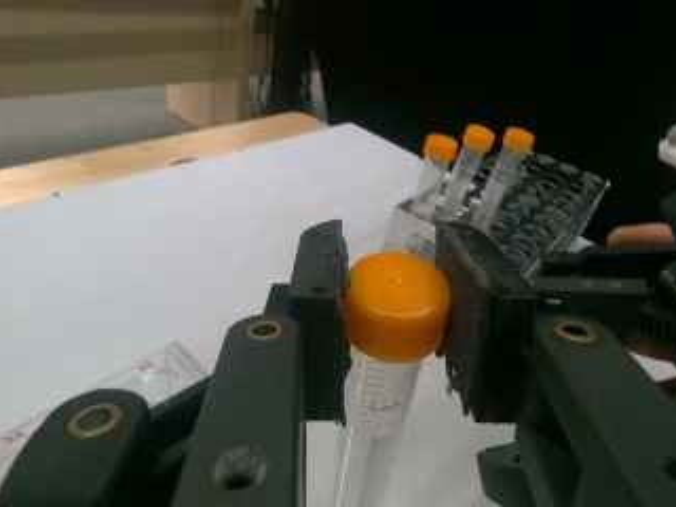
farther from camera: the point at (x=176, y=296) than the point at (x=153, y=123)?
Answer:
No.
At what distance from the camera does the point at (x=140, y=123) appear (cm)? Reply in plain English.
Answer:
212.6 cm.
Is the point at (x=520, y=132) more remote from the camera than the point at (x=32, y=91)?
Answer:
No.
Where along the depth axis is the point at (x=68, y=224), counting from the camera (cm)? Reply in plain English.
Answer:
It's about 36.8 cm away.
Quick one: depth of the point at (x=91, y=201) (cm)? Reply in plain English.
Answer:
Its depth is about 39.9 cm.
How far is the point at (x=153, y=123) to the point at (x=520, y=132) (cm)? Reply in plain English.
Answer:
About 212.9 cm apart.
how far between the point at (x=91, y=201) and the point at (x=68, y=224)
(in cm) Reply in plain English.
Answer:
Best guess: 3.8 cm.
